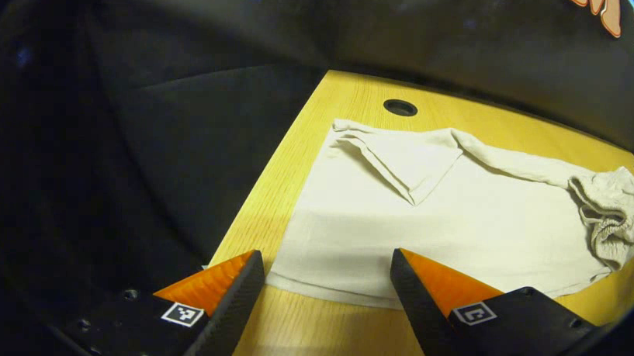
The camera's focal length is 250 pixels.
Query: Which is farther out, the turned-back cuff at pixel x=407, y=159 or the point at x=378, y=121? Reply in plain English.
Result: In terms of distance to the camera, between the turned-back cuff at pixel x=407, y=159 and the point at x=378, y=121 the larger belongs to the point at x=378, y=121.
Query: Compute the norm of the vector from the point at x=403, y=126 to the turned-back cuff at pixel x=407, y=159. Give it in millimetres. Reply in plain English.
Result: The vector from the point at x=403, y=126 to the turned-back cuff at pixel x=407, y=159 has a length of 103 millimetres.
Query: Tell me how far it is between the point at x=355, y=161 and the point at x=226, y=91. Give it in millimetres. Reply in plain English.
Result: distance from the point at x=355, y=161 to the point at x=226, y=91 is roughly 327 millimetres
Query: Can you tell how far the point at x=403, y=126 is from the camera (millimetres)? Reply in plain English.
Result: The point at x=403, y=126 has a depth from the camera of 321 millimetres.
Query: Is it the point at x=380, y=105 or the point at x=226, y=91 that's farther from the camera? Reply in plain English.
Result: Of the two, the point at x=380, y=105 and the point at x=226, y=91, the farther is the point at x=226, y=91.
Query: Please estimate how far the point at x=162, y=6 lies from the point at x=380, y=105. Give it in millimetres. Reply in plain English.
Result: The point at x=162, y=6 and the point at x=380, y=105 sit about 427 millimetres from each other.
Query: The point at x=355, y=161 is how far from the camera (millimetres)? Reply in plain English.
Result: From where the picture was taken, the point at x=355, y=161 is about 254 millimetres away.
